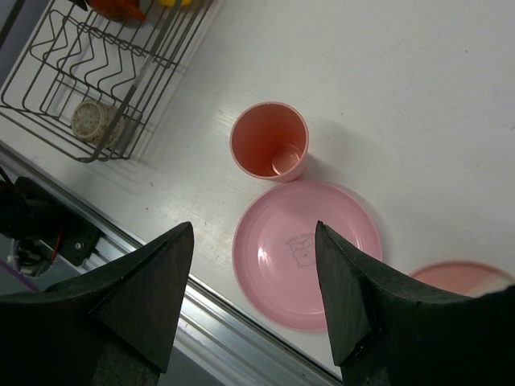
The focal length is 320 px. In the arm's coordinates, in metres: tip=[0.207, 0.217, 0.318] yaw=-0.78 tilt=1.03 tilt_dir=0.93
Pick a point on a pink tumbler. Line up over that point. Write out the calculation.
Pink tumbler: pixel (269, 136)
Where the gripper would land: (312, 233)
Error right in the image ≈ -0.050 m
Error up in the image ≈ 0.125 m
Image right, in the arm's axes = (cos(yaw), sin(yaw)) = (cos(-0.78), sin(-0.78)) = (0.711, -0.703)
Image up, in the arm's axes = (-sin(yaw), cos(yaw)) = (0.703, 0.711)
Move = error right × image right + error up × image up = -0.050 × (0.711, -0.703) + 0.125 × (0.703, 0.711) = (0.052, 0.124) m
Goal = tip + move = (0.207, 0.217) + (0.052, 0.124) = (0.259, 0.341) m
Length of the move = √(0.052² + 0.124²) = 0.134 m
Lined up before moving (within 0.02 m)? 0.134 ≥ 0.02, so no
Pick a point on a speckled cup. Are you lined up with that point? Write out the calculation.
Speckled cup: pixel (92, 117)
Where the gripper would land: (312, 233)
Error right in the image ≈ -0.322 m
Error up in the image ≈ 0.173 m
Image right, in the arm's axes = (cos(yaw), sin(yaw)) = (cos(-0.78), sin(-0.78)) = (0.711, -0.703)
Image up, in the arm's axes = (-sin(yaw), cos(yaw)) = (0.703, 0.711)
Move = error right × image right + error up × image up = -0.322 × (0.711, -0.703) + 0.173 × (0.703, 0.711) = (-0.107, 0.349) m
Goal = tip + move = (0.207, 0.217) + (-0.107, 0.349) = (0.100, 0.566) m
Length of the move = √((-0.107)² + 0.349²) = 0.365 m
Lined up (within 0.02 m)? 0.365 ≥ 0.02, so no
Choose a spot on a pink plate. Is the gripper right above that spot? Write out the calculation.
Pink plate: pixel (274, 236)
Where the gripper would land: (312, 233)
Error right in the image ≈ -0.054 m
Error up in the image ≈ -0.006 m
Image right, in the arm's axes = (cos(yaw), sin(yaw)) = (cos(-0.78), sin(-0.78)) = (0.711, -0.703)
Image up, in the arm's axes = (-sin(yaw), cos(yaw)) = (0.703, 0.711)
Move = error right × image right + error up × image up = -0.054 × (0.711, -0.703) + (-0.006) × (0.703, 0.711) = (-0.043, 0.034) m
Goal = tip + move = (0.207, 0.217) + (-0.043, 0.034) = (0.164, 0.251) m
Length of the move = √((-0.043)² + 0.034²) = 0.055 m
Lined up (within 0.02 m)? 0.055 ≥ 0.02, so no
